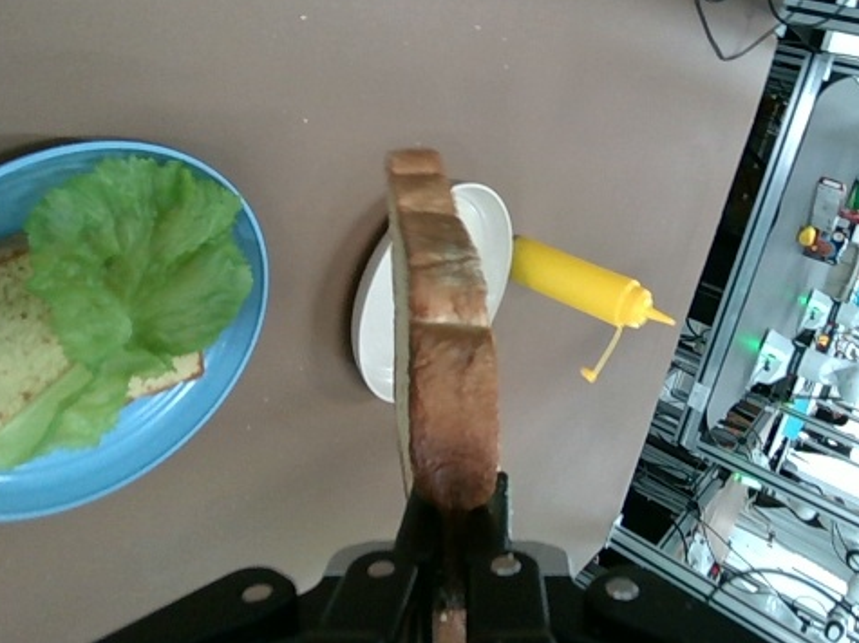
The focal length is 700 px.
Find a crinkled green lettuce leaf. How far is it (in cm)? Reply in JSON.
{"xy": [141, 277], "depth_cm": 36.2}
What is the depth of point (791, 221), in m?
2.493
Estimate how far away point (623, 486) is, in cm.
159.9
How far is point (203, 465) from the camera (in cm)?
48.1
